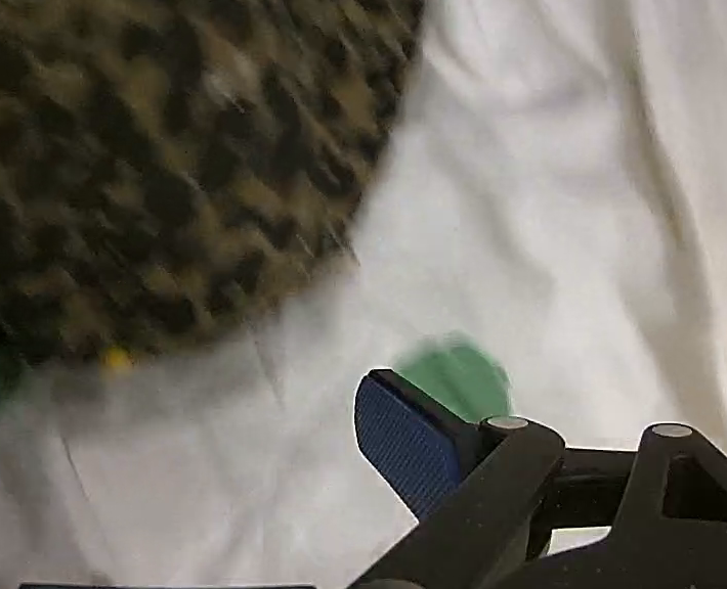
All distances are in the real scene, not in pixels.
The direct distance between pixel x=660, y=50 and pixel x=523, y=176 works out to 9.6 cm.
Of the pair pixel x=459, y=370 and pixel x=619, y=103, the one farther out is pixel x=619, y=103.
Pixel x=342, y=27 and pixel x=703, y=471 sit about 24.6 cm from each other.
Comparing how far pixel x=523, y=176 and pixel x=113, y=530 are from the camera, the nearer is pixel x=113, y=530.
Pixel x=703, y=471 has a depth from the camera of 8.8 cm.
